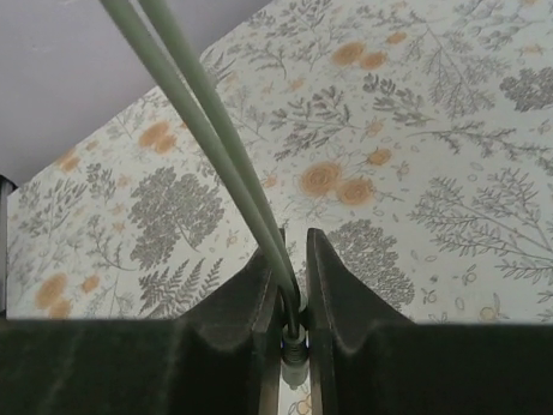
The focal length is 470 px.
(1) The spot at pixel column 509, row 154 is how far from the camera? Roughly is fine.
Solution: 34 centimetres.
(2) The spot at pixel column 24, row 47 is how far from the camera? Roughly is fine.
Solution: 64 centimetres.
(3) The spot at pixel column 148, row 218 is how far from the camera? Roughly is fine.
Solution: 50 centimetres.
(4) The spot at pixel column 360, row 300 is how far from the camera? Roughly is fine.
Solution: 9 centimetres.
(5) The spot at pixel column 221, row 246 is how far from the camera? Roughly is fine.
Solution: 42 centimetres.
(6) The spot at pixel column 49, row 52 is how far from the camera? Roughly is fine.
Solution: 65 centimetres.
